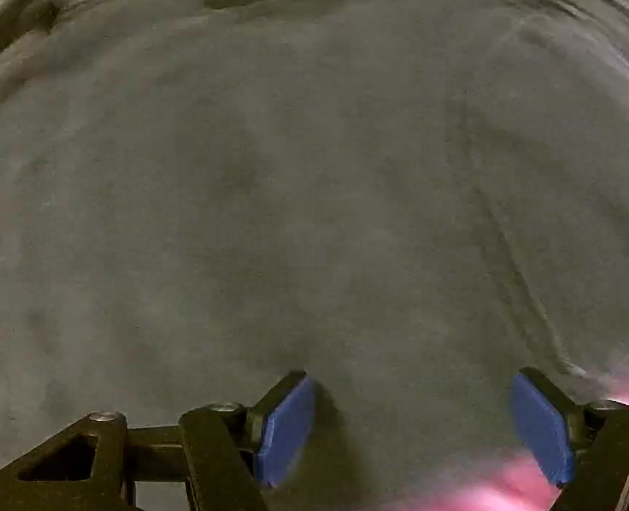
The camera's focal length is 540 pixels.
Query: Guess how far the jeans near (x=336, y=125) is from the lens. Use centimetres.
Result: 17.7 centimetres
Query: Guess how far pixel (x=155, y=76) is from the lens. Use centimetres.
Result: 20.2 centimetres
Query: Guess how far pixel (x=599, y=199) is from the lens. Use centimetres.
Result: 14.6 centimetres
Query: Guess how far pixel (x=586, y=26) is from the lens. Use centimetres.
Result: 16.2 centimetres
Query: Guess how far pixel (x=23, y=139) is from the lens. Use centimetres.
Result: 20.8 centimetres
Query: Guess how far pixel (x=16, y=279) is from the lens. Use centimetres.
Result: 19.2 centimetres
